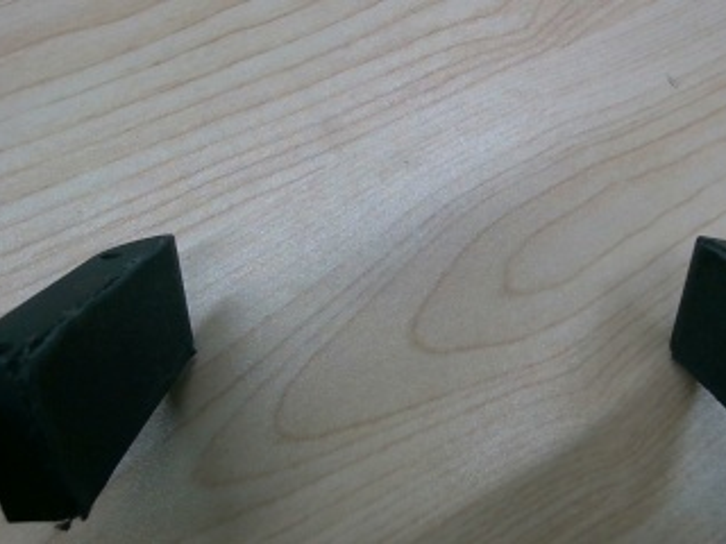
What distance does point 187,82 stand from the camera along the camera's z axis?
0.119 meters

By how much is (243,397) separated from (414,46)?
0.091 meters

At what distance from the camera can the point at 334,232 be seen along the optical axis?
103 mm

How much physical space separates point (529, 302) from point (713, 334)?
0.031 metres

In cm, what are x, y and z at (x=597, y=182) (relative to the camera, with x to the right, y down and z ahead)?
(5.2, -2.0, 10.4)

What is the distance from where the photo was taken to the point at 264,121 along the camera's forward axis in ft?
0.373

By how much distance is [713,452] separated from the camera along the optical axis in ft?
0.272

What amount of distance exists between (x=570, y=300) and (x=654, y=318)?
17 millimetres

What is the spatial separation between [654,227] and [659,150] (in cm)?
2.0

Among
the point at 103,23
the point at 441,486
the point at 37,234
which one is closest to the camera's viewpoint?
the point at 441,486

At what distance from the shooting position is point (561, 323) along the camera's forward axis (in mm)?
93

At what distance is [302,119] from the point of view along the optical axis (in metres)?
0.113

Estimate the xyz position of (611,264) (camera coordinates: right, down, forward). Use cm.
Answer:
(5.1, -0.2, 9.7)

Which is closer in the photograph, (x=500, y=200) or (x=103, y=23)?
(x=500, y=200)

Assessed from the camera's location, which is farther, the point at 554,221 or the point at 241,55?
the point at 241,55

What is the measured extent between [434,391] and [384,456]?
0.015 meters

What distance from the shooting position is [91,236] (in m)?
0.105

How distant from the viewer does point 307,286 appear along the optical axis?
0.099 meters

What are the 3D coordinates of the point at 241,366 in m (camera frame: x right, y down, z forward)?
(-0.022, 0.018, 0.093)

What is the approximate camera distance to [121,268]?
68 millimetres

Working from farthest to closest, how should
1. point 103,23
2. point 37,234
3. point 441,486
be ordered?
point 103,23 → point 37,234 → point 441,486

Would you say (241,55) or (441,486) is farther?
(241,55)

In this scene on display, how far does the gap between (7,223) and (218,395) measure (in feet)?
0.194
